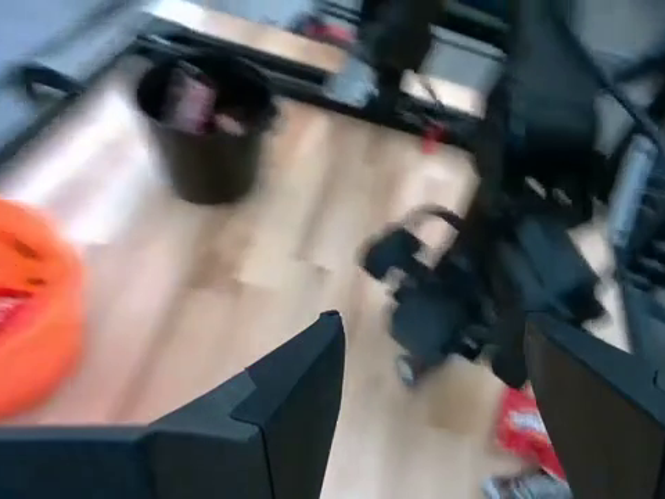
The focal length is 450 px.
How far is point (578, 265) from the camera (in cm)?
25.9
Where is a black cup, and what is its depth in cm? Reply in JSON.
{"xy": [212, 160], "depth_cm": 44.9}
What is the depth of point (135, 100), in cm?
44.1
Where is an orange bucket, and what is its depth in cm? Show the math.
Position in the image: (14, 265)
Endpoints: (15, 203), (15, 412)
Span in pixels = 412 - 203 = 209 px
Physical span: about 15.7 cm
Depth = focal length * physical span / span in pixels = 450 * 15.7 / 209 = 33.8 cm
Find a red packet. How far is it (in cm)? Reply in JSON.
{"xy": [522, 437], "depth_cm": 41.4}
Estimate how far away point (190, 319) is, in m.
0.426
